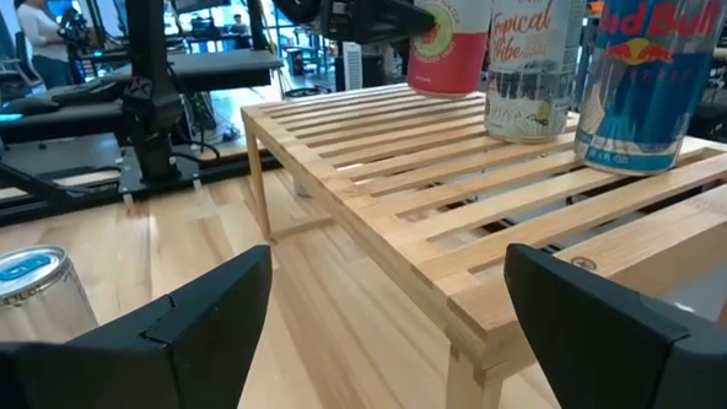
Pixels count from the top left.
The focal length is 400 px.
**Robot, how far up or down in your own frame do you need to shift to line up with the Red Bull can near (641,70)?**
Up 4.3 centimetres.

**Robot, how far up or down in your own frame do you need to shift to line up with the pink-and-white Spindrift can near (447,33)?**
Up 6.3 centimetres.

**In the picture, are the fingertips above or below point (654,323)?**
Above.

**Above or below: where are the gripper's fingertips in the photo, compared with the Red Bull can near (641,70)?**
Below.

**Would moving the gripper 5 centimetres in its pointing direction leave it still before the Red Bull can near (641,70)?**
Yes.

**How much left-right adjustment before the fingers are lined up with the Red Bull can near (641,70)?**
Right 13.4 centimetres.

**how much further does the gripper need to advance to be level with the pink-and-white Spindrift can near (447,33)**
24.8 centimetres.

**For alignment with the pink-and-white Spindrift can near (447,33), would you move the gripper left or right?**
Right.

